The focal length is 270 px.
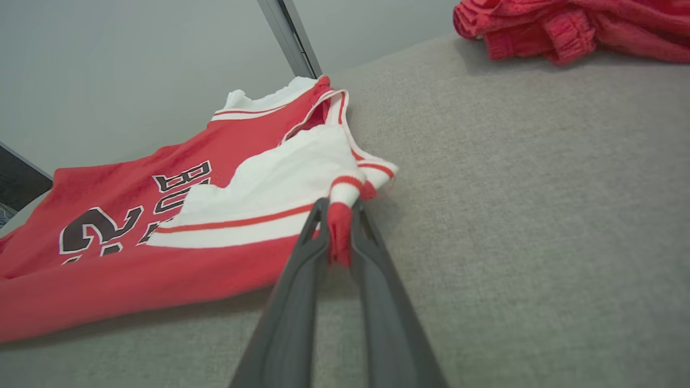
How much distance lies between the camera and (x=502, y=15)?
182mm

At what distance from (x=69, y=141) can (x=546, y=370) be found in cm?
116.4

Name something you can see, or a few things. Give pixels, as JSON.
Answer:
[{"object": "red cloth", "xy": [339, 237]}]

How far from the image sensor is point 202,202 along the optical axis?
18.3 cm

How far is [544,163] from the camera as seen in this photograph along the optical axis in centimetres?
14.4

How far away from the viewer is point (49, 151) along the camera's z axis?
811 millimetres

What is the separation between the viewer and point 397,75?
10.63 inches

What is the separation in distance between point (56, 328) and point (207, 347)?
0.125 meters

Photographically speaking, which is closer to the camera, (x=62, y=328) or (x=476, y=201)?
(x=476, y=201)

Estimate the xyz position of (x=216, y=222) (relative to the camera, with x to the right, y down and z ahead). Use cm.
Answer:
(-7.9, 2.0, 16.3)

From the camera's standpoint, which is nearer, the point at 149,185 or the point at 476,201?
the point at 476,201

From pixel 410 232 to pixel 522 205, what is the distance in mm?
58

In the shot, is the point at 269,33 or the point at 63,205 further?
the point at 269,33

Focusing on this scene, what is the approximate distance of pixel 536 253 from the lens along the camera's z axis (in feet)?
0.384

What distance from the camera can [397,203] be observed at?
0.157 m

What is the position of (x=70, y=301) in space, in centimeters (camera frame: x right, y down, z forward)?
(-17.3, 7.1, 15.8)

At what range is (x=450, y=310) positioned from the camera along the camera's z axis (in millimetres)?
114

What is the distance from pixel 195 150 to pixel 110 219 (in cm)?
10.3
